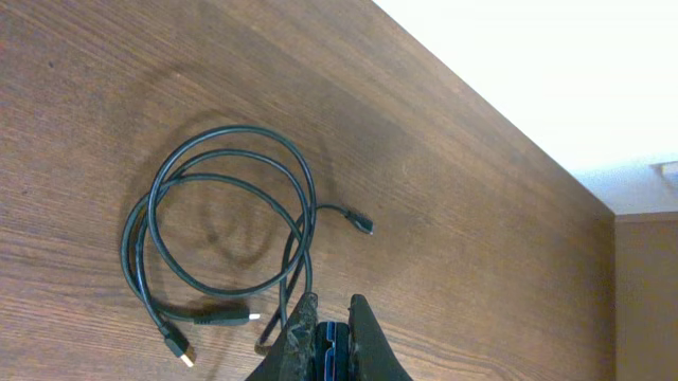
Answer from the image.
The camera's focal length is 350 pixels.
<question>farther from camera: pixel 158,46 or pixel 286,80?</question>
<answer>Pixel 286,80</answer>
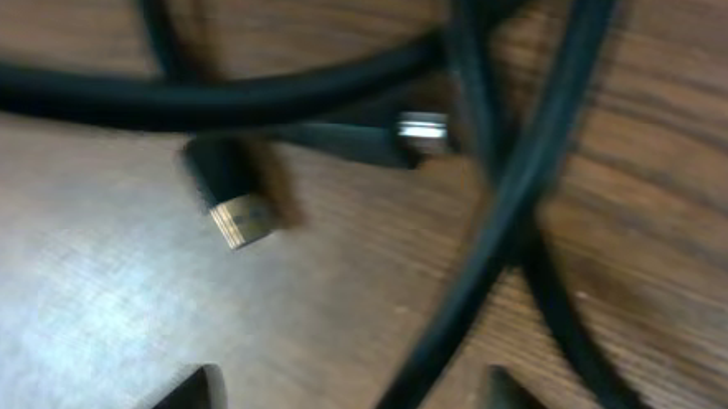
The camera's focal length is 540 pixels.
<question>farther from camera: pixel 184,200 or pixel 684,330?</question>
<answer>Pixel 184,200</answer>
